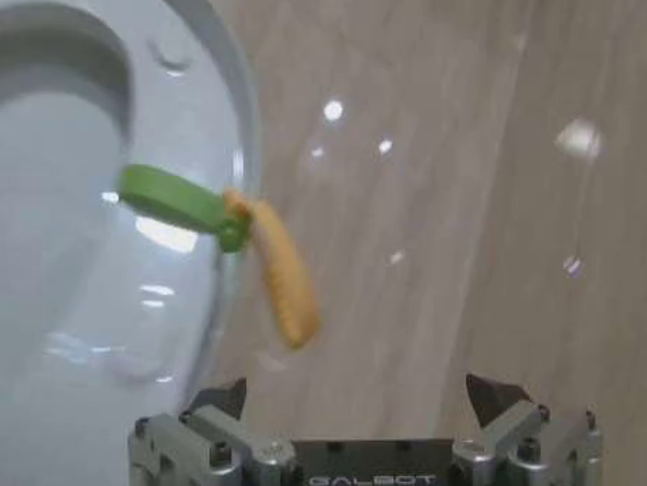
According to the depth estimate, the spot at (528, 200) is 636 millimetres from the camera.
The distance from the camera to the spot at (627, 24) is 539 millimetres.
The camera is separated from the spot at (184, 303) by 290 millimetres.
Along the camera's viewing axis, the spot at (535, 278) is 552 millimetres out.
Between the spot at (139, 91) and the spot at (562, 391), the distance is 427 millimetres.
